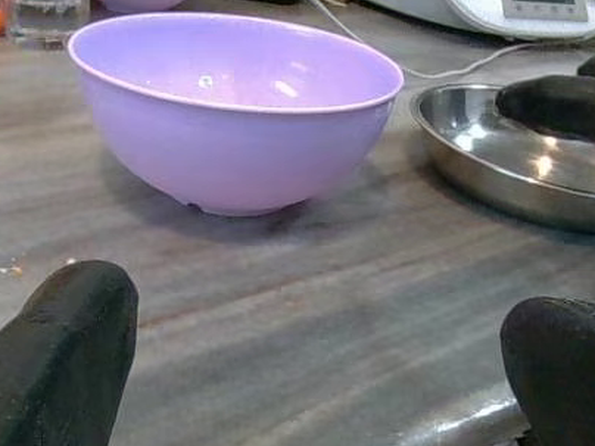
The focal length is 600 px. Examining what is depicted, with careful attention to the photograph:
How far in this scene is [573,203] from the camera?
275 millimetres

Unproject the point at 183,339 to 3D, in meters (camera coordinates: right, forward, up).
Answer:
(-0.039, 0.200, -0.040)

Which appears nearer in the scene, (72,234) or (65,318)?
(65,318)

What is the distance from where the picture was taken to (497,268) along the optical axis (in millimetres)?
264

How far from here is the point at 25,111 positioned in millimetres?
348

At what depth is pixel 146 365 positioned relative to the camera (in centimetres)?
18.7

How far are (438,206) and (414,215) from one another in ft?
0.059

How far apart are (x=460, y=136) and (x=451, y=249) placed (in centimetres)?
11.1

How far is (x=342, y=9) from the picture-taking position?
0.720m

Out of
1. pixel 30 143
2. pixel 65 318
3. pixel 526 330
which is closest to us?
pixel 65 318

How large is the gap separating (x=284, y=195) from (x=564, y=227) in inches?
5.65

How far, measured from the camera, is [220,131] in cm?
21.2

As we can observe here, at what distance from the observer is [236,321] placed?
21.1 centimetres

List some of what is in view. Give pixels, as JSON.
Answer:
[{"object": "plate", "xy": [532, 180]}]

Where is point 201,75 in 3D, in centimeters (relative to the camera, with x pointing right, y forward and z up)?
(-5.1, 31.6, 7.6)

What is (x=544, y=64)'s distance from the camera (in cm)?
60.3

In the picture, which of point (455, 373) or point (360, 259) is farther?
point (360, 259)

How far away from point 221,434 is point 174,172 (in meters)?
0.108
